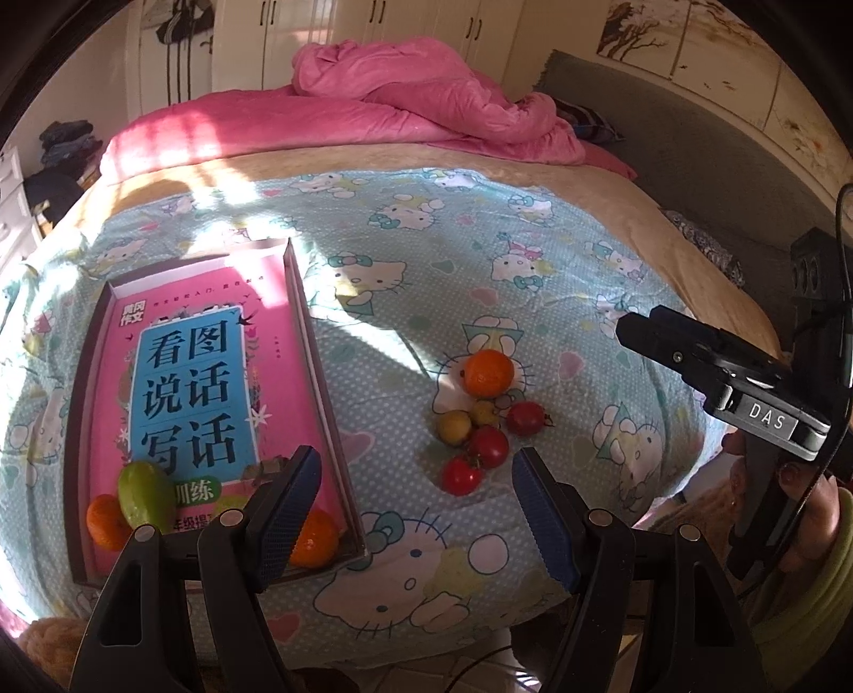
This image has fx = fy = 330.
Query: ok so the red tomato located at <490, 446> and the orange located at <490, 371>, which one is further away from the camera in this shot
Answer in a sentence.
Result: Measured from the camera, the farther of the red tomato located at <490, 446> and the orange located at <490, 371> is the orange.
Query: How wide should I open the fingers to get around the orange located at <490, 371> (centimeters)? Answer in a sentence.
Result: From the image, the width of the orange located at <490, 371> is estimated at 4 centimetres.
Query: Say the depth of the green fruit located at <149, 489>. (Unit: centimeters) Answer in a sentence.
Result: Relative to the camera, the green fruit located at <149, 489> sits at a depth of 14 centimetres.
